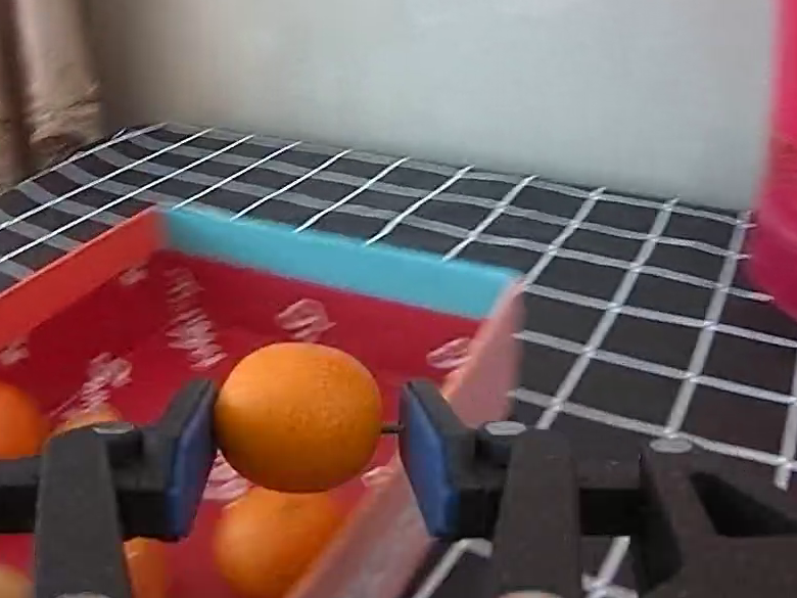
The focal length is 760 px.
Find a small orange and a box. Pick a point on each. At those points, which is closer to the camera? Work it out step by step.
Small orange: pixel (296, 409), depth ~ 12.0 cm
Box: pixel (172, 294), depth ~ 33.9 cm
Comparison: 12.0 < 33.9
Closer to the camera: small orange
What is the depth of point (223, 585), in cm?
20.4
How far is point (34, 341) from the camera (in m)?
0.28
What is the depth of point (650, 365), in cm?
28.0
